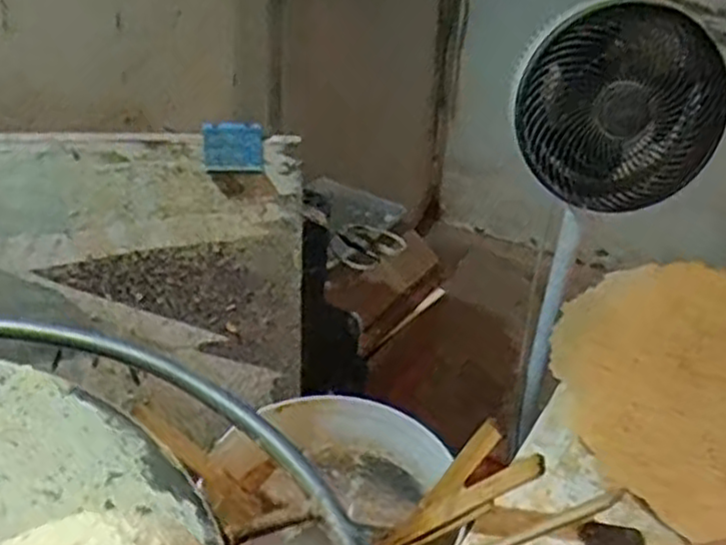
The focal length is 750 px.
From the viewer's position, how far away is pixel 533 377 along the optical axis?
1488 millimetres

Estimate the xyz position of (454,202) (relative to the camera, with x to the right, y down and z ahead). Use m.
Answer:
(0.336, -0.256, 2.739)

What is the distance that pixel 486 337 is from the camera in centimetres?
193.6

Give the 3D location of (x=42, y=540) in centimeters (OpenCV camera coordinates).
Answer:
(-19.1, 16.0, 45.9)

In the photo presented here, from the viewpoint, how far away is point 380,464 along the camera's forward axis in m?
0.941

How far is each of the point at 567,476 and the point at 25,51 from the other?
962mm

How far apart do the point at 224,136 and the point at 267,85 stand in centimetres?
81.8

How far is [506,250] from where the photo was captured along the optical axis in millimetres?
2776

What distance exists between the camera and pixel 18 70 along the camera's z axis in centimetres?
113.3

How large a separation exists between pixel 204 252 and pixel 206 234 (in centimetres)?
2.3

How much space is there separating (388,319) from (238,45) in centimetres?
64.0

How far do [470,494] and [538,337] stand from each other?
72.0cm

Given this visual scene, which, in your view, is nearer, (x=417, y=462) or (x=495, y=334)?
(x=417, y=462)

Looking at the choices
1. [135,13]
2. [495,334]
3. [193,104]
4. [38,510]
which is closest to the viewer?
[38,510]

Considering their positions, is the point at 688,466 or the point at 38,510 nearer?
the point at 38,510

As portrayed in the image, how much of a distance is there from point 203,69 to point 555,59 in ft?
2.630

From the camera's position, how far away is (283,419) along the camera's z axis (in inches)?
36.51

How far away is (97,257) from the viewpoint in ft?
3.012

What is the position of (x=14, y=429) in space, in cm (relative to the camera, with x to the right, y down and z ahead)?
(-27.1, 12.2, 60.1)

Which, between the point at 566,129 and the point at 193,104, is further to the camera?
the point at 193,104

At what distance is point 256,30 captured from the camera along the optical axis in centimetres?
155.1

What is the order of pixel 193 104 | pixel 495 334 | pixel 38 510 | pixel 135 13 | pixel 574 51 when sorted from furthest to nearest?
pixel 495 334
pixel 193 104
pixel 135 13
pixel 574 51
pixel 38 510

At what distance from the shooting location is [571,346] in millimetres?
940
